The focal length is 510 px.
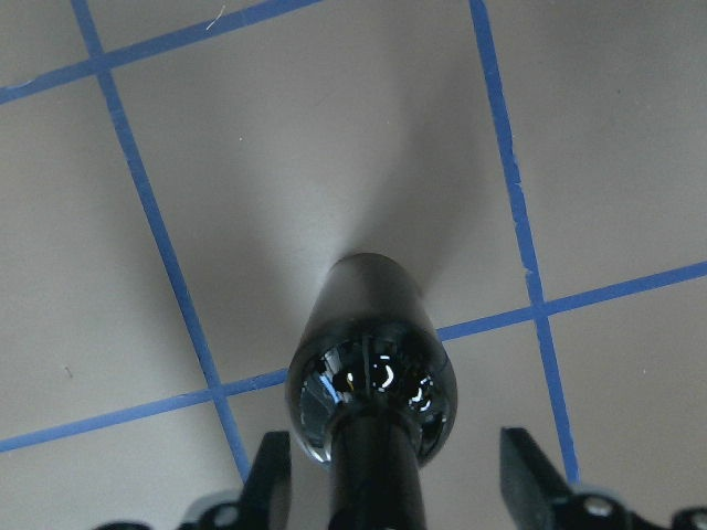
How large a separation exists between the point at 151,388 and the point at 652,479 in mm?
383

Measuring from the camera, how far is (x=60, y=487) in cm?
40.0

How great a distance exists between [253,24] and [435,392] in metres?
0.254

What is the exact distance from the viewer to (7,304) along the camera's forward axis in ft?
1.204

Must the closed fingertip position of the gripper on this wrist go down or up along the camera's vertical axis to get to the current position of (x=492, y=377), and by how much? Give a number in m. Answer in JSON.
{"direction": "down", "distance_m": 0.024}

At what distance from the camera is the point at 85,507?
403mm

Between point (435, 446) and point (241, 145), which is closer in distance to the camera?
point (435, 446)

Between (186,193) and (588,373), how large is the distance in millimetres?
311

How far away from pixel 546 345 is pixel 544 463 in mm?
250

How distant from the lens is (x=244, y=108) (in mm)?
333

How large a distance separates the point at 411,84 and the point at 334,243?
0.116m

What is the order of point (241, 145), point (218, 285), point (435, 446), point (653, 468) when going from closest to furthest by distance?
point (435, 446), point (241, 145), point (218, 285), point (653, 468)

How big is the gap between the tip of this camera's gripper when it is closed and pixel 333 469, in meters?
0.021

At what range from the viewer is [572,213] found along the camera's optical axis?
343 millimetres

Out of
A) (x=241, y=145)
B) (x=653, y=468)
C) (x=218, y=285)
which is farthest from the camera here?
(x=653, y=468)

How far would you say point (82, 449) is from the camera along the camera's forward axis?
392mm

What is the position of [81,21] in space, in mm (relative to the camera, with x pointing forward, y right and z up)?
(323, -178, 153)

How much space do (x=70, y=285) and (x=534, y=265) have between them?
32.7cm

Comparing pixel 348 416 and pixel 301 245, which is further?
pixel 301 245

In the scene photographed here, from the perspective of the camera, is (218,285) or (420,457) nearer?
(420,457)

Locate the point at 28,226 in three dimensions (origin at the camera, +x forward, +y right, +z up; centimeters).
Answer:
(35.4, -23.1, 2.4)

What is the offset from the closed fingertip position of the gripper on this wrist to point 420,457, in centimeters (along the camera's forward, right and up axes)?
(3.8, 1.3, -1.6)

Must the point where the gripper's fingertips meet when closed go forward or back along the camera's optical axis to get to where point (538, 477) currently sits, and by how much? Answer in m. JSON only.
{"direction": "back", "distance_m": 0.036}

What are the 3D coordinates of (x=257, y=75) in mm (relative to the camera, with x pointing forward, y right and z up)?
(328, -66, 120)

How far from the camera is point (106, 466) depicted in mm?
394

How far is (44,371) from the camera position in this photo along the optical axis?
37.8 cm

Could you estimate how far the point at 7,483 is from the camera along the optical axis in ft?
1.313
